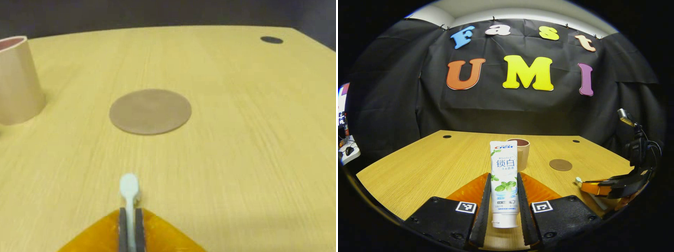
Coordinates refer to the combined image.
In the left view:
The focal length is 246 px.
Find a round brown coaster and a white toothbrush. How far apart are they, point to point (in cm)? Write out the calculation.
Round brown coaster: at (150, 110), depth ≈ 28.3 cm
White toothbrush: at (128, 188), depth ≈ 17.1 cm
Difference across the image ≈ 6.6 cm
Depth difference = 28.3 − 17.1 = 11.2 cm
Straight-line distance = √(difference across the image² + depth difference²) = √(6.6² + 11.2²) = 13.0 cm
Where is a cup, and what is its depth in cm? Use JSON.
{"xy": [9, 79], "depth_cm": 24.7}
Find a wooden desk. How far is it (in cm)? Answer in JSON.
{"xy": [269, 160], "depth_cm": 19.5}
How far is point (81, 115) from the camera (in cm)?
28.5
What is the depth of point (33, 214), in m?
0.17
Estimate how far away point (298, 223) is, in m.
0.13
